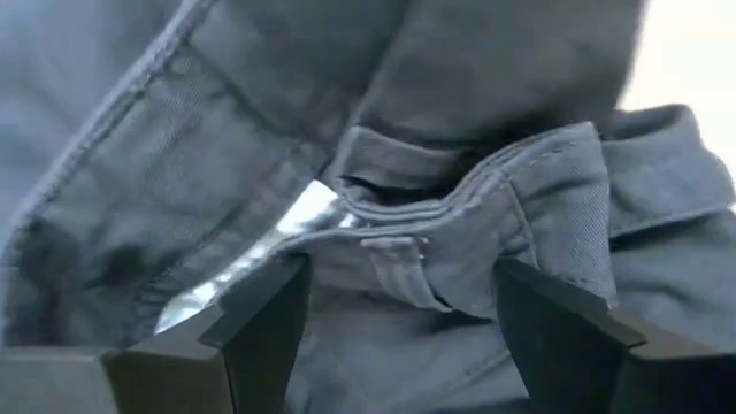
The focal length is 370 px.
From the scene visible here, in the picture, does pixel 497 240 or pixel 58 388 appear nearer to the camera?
pixel 58 388

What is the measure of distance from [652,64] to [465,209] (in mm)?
119

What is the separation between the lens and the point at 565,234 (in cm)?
9.8

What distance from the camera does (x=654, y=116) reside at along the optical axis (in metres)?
0.111

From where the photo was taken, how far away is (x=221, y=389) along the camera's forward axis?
56 mm

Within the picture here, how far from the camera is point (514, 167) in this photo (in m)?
0.092

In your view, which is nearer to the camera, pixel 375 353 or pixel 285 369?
pixel 285 369

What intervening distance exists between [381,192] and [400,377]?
0.069 meters

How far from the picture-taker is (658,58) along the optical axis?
146mm

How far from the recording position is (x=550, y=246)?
0.327ft

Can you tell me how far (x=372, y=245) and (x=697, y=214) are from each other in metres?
0.097

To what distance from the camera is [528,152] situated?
0.091 m

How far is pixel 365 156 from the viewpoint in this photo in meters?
0.104

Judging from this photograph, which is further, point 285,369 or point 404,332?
point 404,332

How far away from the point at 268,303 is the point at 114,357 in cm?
3.9

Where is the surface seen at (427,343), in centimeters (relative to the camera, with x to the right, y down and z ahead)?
(2.0, 4.7, 13.1)

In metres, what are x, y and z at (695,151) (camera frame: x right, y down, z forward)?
(0.096, -0.018, 0.109)

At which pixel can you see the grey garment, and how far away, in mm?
(461,230), 97 mm
